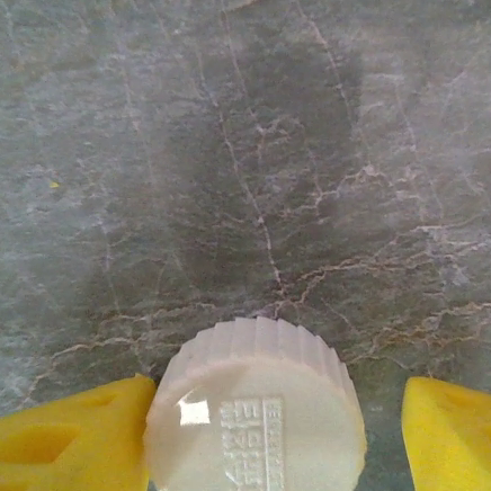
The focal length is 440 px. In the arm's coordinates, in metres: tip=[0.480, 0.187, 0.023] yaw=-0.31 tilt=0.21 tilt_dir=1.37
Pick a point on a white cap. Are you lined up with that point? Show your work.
White cap: pixel (255, 411)
Spot straight below the gripper: (281, 398)
Offset right in the image ≈ -0.004 m
Offset up in the image ≈ 0.007 m (measured in the arm's xy plane; from this camera angle, the point appears below the landing spot)
Image right, in the arm's axes = (cos(yaw), sin(yaw)) = (cos(-0.31), sin(-0.31)) = (0.952, -0.305)
Image up, in the arm's axes = (-sin(yaw), cos(yaw)) = (0.305, 0.952)
Move = offset right * image right + offset up * image up = -0.004 * (0.952, -0.305) + 0.007 * (0.305, 0.952) = (-0.002, 0.008) m
Target = tip + move = (0.480, 0.187) + (-0.002, 0.008) = (0.478, 0.195) m
Distance to move = sqrt((-0.002)^2 + 0.008^2) = 0.008 m
Lined up (within 0.02 m)? 0.008 < 0.02, so yes
